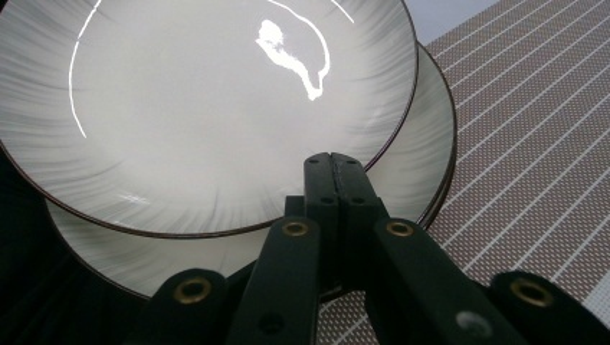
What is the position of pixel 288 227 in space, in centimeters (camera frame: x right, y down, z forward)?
(-0.4, 1.3, 7.6)

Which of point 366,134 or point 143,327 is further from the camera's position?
point 366,134

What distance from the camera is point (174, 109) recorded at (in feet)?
0.580

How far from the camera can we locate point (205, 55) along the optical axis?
0.191 metres

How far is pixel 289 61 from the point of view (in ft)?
0.627

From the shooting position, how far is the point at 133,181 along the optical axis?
6.18 inches

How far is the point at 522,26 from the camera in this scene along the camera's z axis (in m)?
0.222

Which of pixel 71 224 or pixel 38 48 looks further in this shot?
pixel 38 48

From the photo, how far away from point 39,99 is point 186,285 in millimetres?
165

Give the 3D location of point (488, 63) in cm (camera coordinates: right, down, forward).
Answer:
(12.1, -7.2, 20.3)

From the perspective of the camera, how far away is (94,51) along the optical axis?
179 millimetres

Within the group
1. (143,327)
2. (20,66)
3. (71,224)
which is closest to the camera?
(143,327)

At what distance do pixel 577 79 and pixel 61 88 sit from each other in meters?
0.304

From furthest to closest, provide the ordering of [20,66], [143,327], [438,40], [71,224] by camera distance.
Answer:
[438,40]
[20,66]
[71,224]
[143,327]

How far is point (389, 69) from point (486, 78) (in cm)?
7.8

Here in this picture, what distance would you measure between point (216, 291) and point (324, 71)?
0.507ft

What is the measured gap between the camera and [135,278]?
10.9cm

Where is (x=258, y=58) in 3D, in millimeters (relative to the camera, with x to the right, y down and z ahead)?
(-28, -71, 192)

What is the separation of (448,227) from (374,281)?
0.089 metres

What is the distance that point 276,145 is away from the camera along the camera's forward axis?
16.6 centimetres

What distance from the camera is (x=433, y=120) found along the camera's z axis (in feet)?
0.468

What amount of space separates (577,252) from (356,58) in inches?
5.64

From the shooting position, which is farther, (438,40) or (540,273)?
(438,40)
